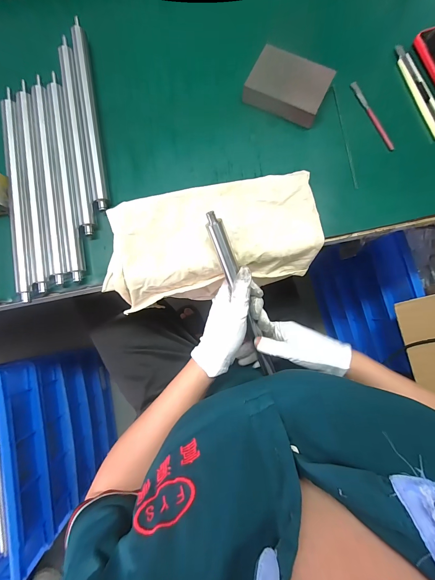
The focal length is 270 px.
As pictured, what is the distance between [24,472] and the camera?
0.535 metres

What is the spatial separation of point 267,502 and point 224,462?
38 millimetres

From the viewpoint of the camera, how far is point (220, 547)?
6.29 inches

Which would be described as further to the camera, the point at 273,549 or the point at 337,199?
the point at 337,199

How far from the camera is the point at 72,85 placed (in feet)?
1.103

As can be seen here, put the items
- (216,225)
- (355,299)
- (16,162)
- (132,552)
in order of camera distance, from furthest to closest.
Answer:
1. (355,299)
2. (16,162)
3. (216,225)
4. (132,552)

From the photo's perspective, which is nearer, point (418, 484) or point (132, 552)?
point (418, 484)

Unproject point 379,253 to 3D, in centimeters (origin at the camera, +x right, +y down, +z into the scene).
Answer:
(37.8, -8.4, 62.0)

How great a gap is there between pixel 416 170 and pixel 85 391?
36.62 inches

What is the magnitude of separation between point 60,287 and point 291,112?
0.353 meters

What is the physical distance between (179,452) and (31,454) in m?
0.538

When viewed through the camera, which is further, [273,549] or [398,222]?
[398,222]

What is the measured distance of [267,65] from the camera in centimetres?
32.1

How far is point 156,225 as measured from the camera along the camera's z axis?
311 millimetres

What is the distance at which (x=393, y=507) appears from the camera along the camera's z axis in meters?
0.150

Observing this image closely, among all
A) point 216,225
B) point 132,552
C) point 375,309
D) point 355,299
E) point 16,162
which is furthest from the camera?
point 355,299

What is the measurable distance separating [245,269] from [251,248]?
32 mm

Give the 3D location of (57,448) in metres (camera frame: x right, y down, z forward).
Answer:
(-0.402, 0.398, 0.667)

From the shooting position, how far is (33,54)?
0.423 metres

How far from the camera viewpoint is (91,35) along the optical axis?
0.380m

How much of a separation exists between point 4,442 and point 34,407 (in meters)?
0.095

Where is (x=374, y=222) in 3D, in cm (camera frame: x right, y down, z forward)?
(19.1, -8.2, 32.3)

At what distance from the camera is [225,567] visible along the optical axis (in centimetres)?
15.0
